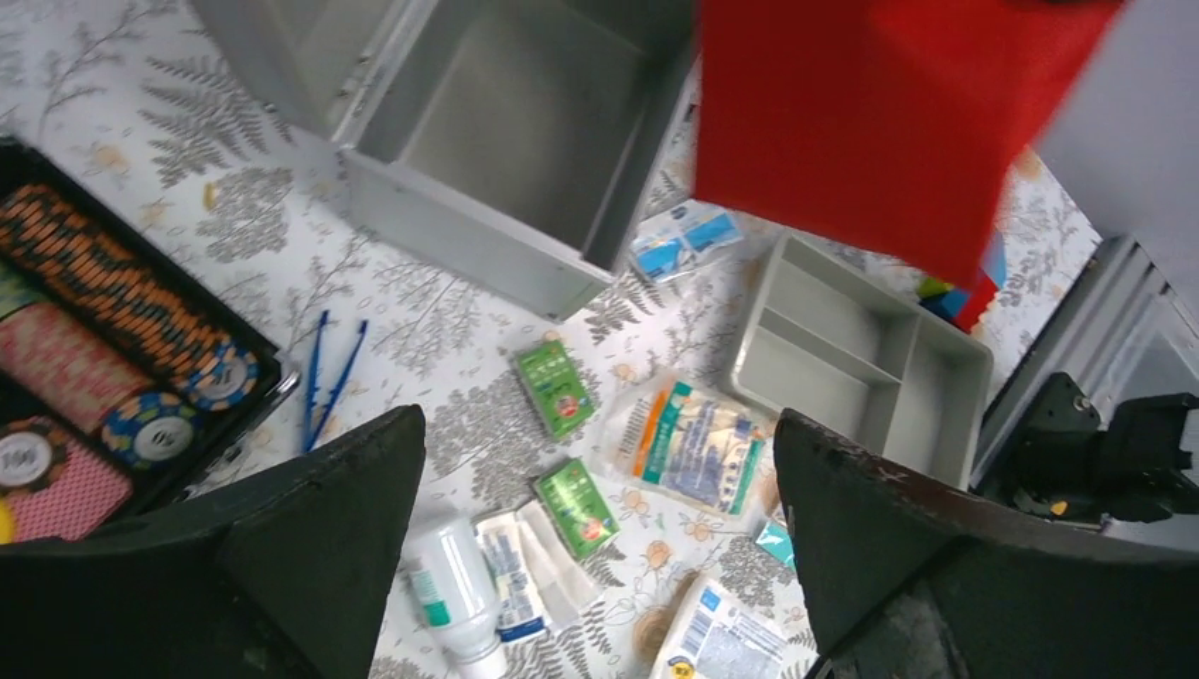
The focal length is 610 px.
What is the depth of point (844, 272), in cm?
50.6
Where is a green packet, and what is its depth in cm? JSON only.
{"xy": [567, 491], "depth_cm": 41.5}
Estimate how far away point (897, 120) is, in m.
0.187
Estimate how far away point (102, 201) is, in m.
0.371
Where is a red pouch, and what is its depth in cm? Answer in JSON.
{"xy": [880, 99], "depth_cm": 18.6}
